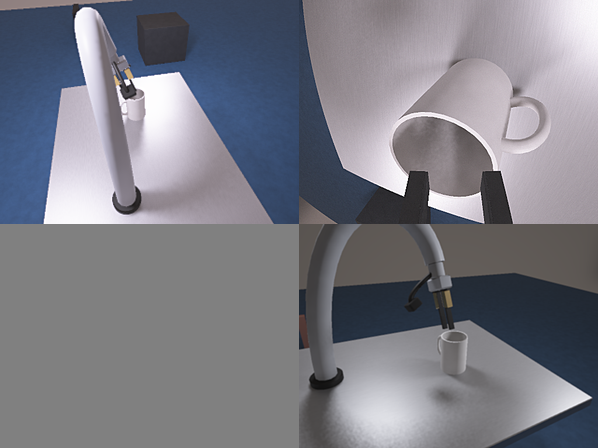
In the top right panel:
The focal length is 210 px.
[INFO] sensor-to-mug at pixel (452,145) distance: 21.4 cm
